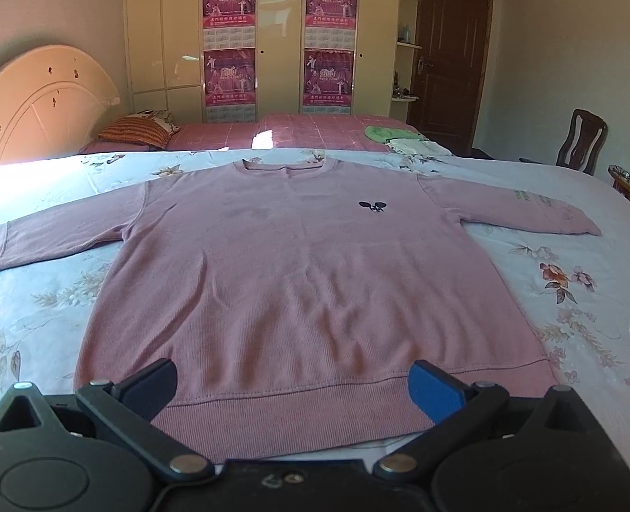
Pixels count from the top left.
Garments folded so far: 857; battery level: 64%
- What distance is the spot at <98, 235> from the camera at in centimeters?
- 44 cm
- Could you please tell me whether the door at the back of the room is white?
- No, it's brown.
- What distance separates the striped pillow at <137, 129> from the camera in centimeters?
- 170 cm
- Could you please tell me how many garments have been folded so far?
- 857 garments
- Is the spot at <184, 39> farther from the camera than the pink long-sleeved sweater at <299, 279>, or is it the other way around?
- the spot at <184, 39>
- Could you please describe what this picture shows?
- A pink sweater is spread out flat on a floral sheet in front of a gripper, with a headboard, cupboards and a brown door in the background.
- Find the depth of the point at <583, 141>. [centimeters]
- 201 cm
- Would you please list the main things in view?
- Sweater, floral sheet, striped pillow, headboard, cupboards, posters, door, chair, gripper jaws
